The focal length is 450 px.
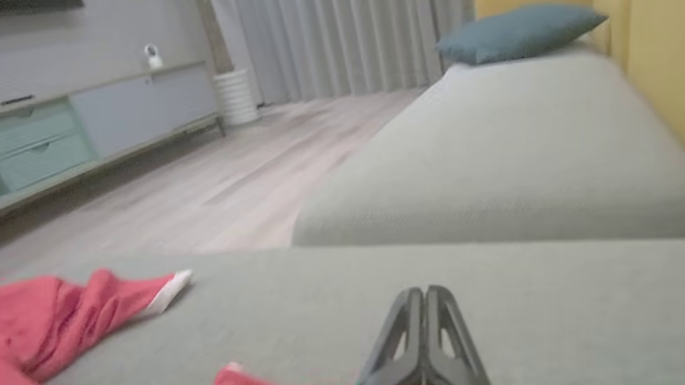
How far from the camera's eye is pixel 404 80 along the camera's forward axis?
12.530ft

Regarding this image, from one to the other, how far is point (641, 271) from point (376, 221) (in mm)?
355

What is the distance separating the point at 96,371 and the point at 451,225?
0.385 metres

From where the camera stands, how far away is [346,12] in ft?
12.544

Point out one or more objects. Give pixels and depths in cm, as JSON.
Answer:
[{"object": "TV cabinet", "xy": [15, 147], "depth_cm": 218.4}]

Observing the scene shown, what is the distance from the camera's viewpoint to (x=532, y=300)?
0.270 meters

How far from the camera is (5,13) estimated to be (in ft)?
8.002

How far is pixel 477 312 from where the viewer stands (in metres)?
0.270

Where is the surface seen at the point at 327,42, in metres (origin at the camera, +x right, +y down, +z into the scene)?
(-0.097, -1.194, 3.968)

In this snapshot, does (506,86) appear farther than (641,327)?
Yes

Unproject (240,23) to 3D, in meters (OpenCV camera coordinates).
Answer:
(-0.809, -1.365, 4.161)

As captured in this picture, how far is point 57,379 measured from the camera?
0.325 meters

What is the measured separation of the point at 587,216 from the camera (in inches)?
18.84

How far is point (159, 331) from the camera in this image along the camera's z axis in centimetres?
34.9

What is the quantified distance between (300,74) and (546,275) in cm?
403.5

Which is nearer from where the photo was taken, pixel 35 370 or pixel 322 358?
pixel 322 358

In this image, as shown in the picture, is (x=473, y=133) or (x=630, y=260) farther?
(x=473, y=133)

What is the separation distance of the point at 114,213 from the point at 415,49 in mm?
2506
